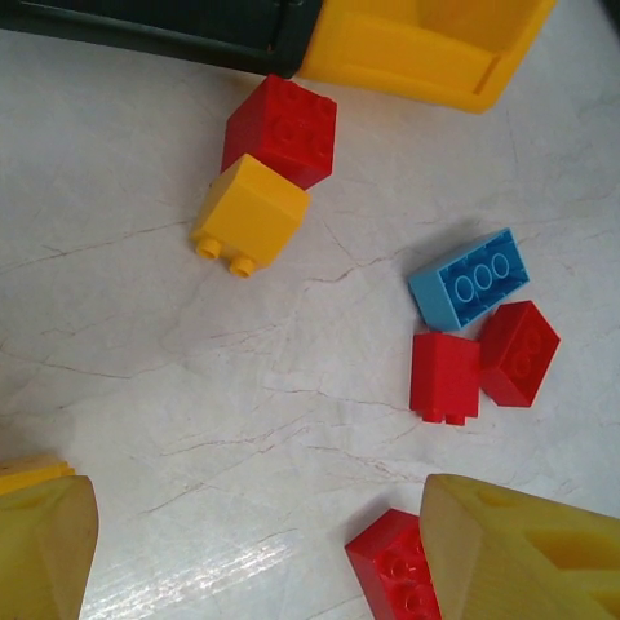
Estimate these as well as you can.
Panning a tight window horizontally from the red lego at (397, 575) toward the yellow lego at (251, 213): is that a pan to the right or left? Answer in JSON.
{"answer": "left"}
Mirror the photo across its vertical centre line. From the yellow lego at (251, 213), which way is the red lego at (397, 575) now, right or left? Answer in JSON.
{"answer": "left"}
If the photo is trimmed a little at a time from the bottom, which of the red lego at (397, 575) or the yellow lego at (251, 213) gets cut off first? Answer in JSON.
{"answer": "the red lego"}
